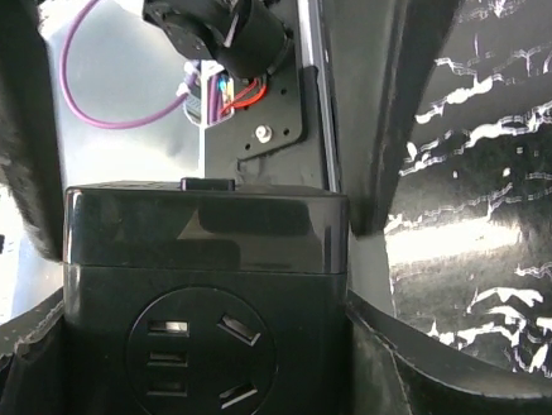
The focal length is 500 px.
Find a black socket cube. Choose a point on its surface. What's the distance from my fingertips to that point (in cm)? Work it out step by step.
Where the fingertips would meet: pixel (205, 280), depth ≈ 14.9 cm
Black socket cube: pixel (207, 286), depth ≈ 10.1 cm
Forward = object depth - fingertip depth = 10.1 - 14.9 = -4.8 cm
Right of the fingertips ≈ 0.1 cm
Down from the fingertips ≈ -0.5 cm
Straight-line distance = √(forward² + right² + down²) = √((-4.8)² + 0.1² + (-0.5)²) = 4.8 cm
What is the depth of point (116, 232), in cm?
10.1
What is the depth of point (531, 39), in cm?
31.5
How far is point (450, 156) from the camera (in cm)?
33.1
